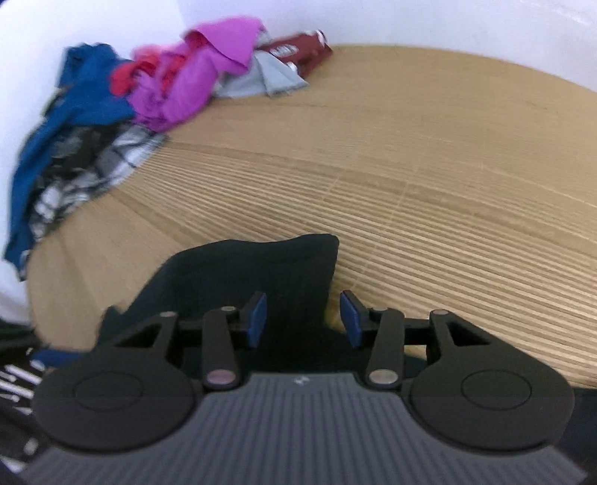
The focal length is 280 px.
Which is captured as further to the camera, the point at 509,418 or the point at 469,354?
the point at 469,354

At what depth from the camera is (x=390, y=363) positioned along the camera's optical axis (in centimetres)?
6.8

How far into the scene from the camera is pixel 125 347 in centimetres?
7.3

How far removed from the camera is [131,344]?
0.07 metres

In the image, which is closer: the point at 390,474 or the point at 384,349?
the point at 390,474

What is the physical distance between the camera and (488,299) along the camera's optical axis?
0.543ft

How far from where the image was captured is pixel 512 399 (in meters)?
0.04

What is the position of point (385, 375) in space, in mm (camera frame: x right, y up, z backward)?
(20, -31, -62)

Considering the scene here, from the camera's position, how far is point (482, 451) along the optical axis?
3.4 centimetres

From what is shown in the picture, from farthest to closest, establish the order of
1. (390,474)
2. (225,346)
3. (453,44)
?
(453,44) → (225,346) → (390,474)

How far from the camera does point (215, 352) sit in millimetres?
74

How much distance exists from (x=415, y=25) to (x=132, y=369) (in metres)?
0.67

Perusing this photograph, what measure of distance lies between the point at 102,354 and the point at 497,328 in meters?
0.21

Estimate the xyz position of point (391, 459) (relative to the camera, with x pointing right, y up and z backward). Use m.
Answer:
(0.015, -0.037, -0.037)

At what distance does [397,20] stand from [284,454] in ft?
2.21

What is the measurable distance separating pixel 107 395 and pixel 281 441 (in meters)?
0.04

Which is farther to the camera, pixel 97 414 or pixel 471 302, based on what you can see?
pixel 471 302

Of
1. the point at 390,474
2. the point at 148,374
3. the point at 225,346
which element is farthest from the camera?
the point at 225,346

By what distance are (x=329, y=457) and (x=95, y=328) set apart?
1.041ft

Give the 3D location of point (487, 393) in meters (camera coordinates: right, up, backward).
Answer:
(0.042, -0.033, -0.048)

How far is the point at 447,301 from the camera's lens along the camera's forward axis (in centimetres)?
17.5

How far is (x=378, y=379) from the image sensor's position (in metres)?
0.06
